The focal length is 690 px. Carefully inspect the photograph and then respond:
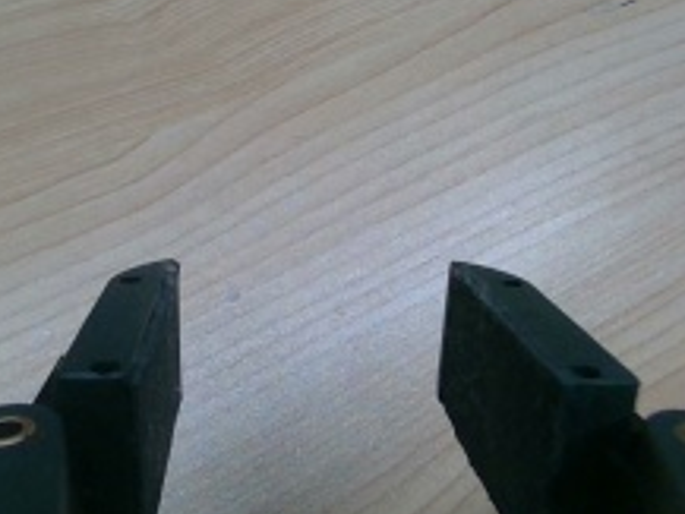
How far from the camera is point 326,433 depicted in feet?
0.467

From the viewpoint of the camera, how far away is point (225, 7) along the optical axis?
214 millimetres

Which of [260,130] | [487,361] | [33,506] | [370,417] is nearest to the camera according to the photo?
[33,506]

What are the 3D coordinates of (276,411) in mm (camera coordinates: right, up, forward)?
(-14, -33, 144)

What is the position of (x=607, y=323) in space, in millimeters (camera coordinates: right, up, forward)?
(59, -15, 164)

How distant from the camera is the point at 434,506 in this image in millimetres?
137

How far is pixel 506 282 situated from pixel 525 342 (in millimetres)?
18

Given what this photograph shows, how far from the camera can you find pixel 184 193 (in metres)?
0.173

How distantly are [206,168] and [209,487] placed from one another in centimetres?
8.3

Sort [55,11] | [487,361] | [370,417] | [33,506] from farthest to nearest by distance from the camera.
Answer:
[55,11] > [370,417] > [487,361] > [33,506]

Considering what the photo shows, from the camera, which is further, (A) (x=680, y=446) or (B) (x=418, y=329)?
(B) (x=418, y=329)

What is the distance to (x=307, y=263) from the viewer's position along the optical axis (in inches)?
6.49

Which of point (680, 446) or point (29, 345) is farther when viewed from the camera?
point (29, 345)

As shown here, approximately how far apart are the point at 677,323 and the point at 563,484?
10.2 cm

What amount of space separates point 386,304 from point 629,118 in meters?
0.093

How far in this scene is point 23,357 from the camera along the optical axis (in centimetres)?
14.4

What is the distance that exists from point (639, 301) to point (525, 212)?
0.108 ft

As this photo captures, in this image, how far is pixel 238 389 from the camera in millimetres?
145

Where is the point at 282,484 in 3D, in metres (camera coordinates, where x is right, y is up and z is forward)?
(-0.012, -0.046, 0.136)

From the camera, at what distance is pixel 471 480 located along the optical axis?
0.461 ft

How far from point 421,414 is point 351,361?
0.061 feet

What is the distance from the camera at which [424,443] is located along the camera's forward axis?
144 mm
